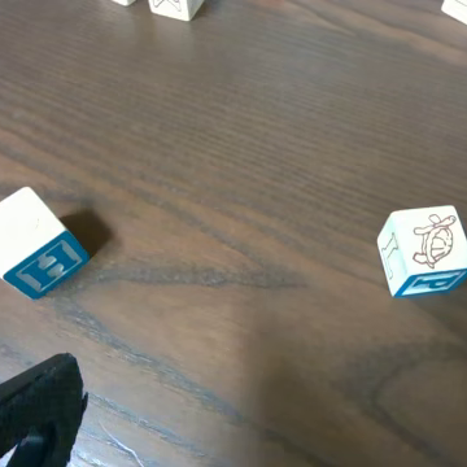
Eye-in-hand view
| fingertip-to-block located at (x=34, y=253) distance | 12.4 cm |
